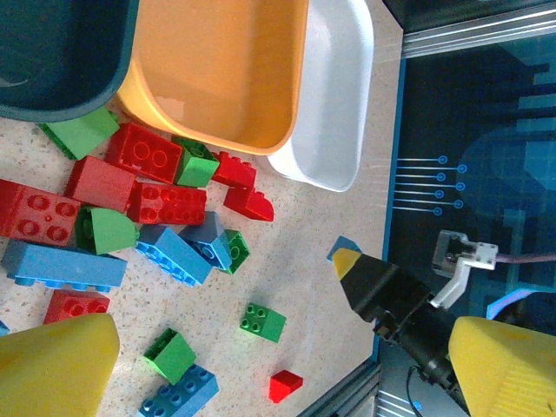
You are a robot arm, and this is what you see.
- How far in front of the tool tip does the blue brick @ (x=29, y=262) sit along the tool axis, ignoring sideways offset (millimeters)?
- 87 millimeters
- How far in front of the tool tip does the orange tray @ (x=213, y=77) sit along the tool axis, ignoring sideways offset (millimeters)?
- 269 millimeters
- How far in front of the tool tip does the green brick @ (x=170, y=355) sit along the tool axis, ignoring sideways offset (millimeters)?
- 135 millimeters
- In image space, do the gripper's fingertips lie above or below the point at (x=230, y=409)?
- Above
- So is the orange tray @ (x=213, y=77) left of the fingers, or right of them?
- Left
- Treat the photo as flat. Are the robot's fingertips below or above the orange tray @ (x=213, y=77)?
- Below
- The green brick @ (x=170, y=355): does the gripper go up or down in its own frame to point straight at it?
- Down
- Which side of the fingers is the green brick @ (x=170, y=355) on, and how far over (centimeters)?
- Left: 9.8 centimeters
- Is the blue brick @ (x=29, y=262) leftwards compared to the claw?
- Yes
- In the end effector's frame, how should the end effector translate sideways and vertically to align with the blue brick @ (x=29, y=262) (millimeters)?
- Left: 145 millimeters, down: 42 millimeters
